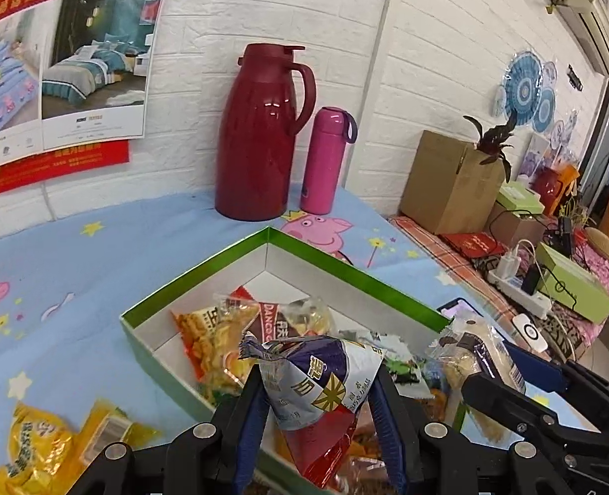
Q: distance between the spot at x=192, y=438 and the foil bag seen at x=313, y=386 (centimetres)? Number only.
5

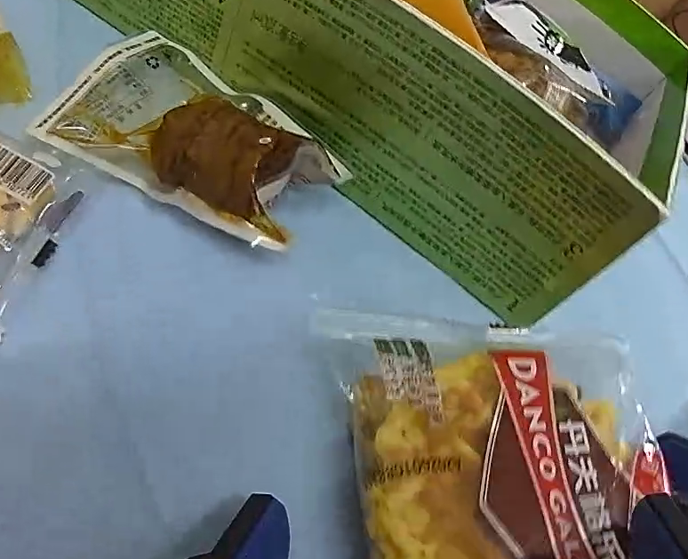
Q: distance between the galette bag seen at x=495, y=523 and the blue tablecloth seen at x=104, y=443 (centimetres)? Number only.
9

